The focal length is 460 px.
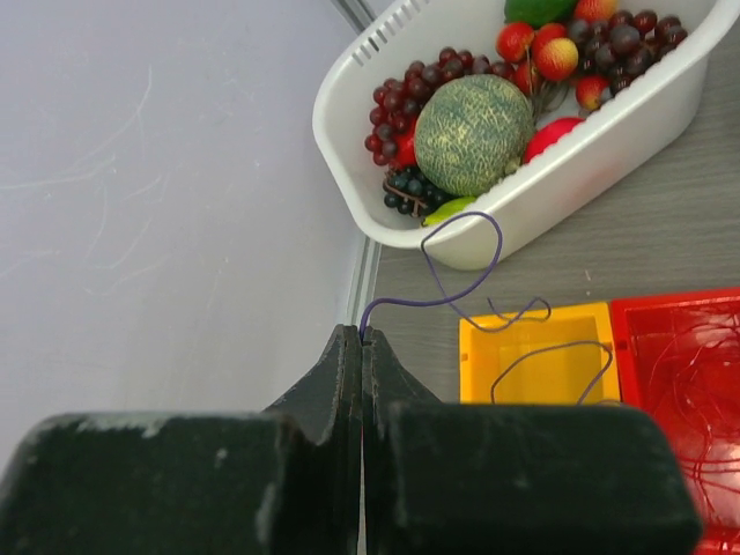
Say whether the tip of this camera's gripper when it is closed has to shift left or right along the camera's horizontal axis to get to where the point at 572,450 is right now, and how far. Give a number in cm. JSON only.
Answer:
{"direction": "right", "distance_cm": 1.8}

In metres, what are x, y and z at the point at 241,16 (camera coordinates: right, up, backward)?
(-0.141, 0.285, -0.487)

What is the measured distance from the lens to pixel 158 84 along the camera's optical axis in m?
0.410

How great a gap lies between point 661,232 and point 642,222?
19 mm

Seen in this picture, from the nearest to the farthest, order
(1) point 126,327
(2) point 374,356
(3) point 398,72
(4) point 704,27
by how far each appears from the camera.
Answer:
(2) point 374,356, (4) point 704,27, (1) point 126,327, (3) point 398,72

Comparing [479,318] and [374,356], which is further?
[479,318]

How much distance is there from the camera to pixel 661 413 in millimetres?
356

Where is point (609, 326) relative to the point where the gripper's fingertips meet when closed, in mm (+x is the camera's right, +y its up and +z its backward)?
(179, -16, -182)

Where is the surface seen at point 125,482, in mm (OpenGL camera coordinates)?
(-17, -14, -31)

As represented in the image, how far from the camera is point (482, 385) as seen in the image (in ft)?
1.299

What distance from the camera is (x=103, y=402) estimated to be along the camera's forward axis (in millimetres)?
365

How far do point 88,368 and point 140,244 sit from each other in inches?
4.32

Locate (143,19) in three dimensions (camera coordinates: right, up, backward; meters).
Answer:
(-0.202, 0.232, -0.399)

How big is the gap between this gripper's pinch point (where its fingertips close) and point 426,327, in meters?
0.362

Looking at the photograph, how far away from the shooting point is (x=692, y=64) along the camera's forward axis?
0.295 m

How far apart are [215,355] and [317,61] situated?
39.5cm

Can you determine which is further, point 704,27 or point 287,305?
point 287,305

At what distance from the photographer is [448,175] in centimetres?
44.4

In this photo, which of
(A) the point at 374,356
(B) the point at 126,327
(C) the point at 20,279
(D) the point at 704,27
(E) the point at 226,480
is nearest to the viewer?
(E) the point at 226,480

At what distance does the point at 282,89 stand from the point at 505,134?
0.276m

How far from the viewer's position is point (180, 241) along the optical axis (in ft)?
1.397

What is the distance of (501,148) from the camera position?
418 mm

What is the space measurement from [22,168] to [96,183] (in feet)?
0.164

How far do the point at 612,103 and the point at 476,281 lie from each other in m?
0.212

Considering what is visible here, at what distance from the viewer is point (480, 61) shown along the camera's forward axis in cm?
49.8

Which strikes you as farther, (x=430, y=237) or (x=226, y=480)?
(x=430, y=237)

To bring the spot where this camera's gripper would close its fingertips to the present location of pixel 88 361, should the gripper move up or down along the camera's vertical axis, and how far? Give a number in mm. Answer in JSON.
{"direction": "down", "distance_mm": 46}
